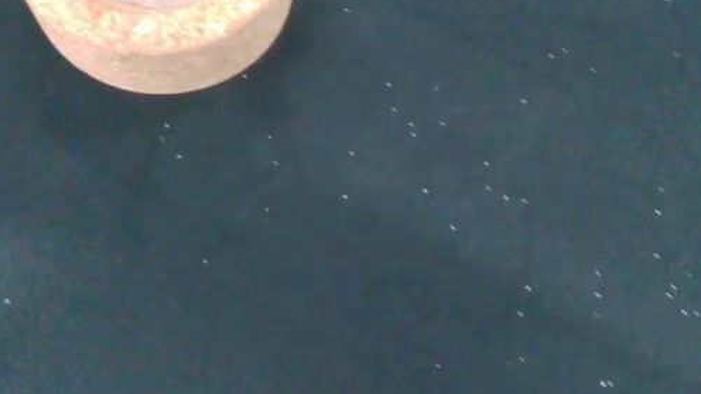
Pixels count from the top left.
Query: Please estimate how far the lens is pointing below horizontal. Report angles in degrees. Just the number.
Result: 74
